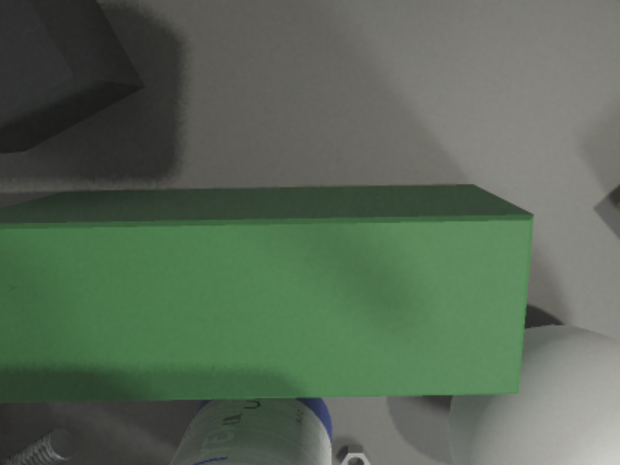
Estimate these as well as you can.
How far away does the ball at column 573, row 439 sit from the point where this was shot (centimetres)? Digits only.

12.0

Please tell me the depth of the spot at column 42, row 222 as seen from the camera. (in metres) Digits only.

0.122

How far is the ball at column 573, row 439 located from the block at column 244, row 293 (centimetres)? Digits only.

8.7

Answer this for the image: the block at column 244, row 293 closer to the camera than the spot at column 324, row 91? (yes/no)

yes

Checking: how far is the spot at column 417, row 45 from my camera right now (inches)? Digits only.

6.3

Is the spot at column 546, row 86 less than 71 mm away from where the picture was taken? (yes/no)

no

